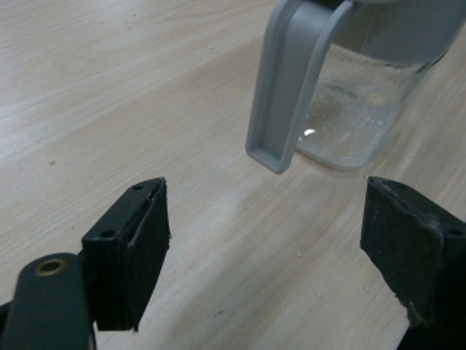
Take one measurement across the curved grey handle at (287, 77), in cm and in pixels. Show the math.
Physical size ≈ 2.2 cm
Opposite edges: (260, 66), (314, 88)
Size in the image = sqrt((314 - 260)^2 + (88 - 66)^2) = 58 px
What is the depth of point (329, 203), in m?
0.165
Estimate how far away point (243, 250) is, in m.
0.145
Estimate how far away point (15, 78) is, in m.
0.209
